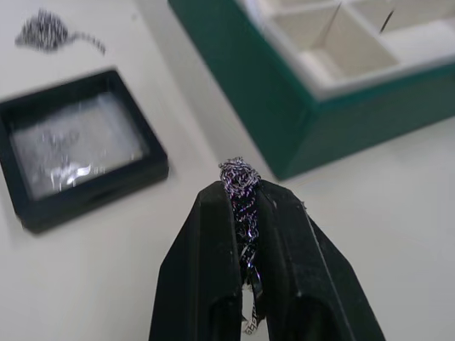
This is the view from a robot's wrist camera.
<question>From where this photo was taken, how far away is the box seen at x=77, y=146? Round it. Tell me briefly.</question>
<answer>Maybe 7 in.</answer>
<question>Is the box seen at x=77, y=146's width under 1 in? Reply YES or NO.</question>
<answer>NO</answer>
